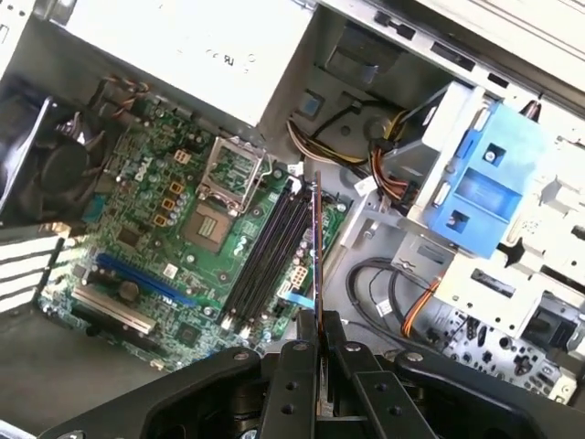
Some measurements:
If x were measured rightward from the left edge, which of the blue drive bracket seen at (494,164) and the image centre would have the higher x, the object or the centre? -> the object
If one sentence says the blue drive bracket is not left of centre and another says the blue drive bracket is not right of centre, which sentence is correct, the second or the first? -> the first
